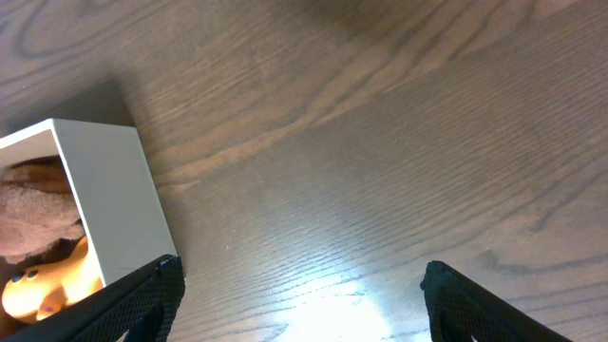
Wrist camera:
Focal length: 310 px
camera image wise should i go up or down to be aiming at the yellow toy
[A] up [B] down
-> [B] down
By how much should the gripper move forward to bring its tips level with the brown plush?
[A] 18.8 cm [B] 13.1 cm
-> [A] 18.8 cm
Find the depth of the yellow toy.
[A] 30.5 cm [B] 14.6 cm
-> [A] 30.5 cm
